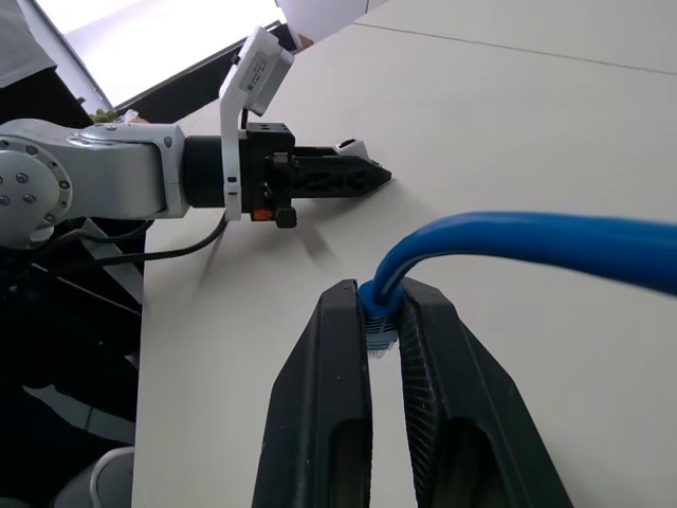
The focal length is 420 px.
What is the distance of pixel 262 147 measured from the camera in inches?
10.85

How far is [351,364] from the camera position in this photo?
0.07m

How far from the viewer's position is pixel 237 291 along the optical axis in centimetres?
28.4

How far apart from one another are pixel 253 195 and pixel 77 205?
0.364 ft

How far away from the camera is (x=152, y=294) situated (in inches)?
12.94

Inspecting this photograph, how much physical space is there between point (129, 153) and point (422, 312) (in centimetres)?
24.1

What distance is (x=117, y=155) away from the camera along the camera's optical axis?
253 millimetres

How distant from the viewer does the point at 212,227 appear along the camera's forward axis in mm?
369

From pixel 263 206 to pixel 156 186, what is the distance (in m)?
0.07

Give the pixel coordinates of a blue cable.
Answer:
[508, 237]

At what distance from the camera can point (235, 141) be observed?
10.46 inches

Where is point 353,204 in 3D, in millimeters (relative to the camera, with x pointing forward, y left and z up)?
(308, -15, 37)

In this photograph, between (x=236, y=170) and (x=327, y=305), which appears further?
(x=236, y=170)

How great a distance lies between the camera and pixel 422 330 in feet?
0.24

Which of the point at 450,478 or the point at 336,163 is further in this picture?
the point at 336,163

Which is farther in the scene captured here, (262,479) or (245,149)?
(245,149)

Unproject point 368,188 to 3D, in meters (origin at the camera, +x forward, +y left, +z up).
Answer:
(0.309, -0.026, 0.049)

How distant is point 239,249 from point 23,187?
0.14 metres
